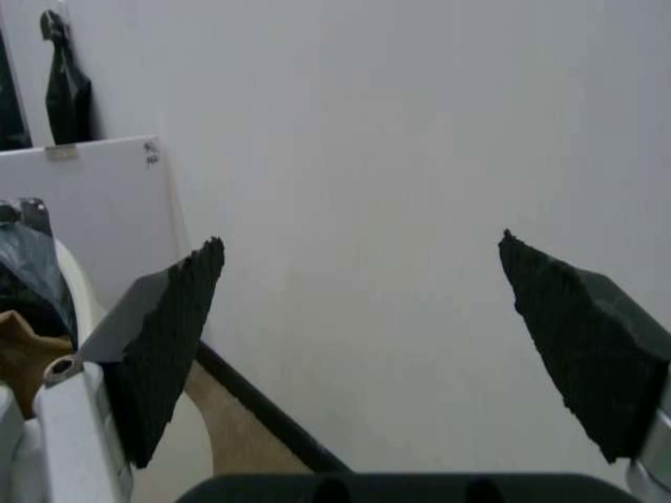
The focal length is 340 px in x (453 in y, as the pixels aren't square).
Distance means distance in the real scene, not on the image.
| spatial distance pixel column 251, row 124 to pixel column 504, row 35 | 374 mm |
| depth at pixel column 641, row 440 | 76 mm |
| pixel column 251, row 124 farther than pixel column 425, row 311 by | 134 mm |
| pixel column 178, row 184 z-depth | 749 mm |
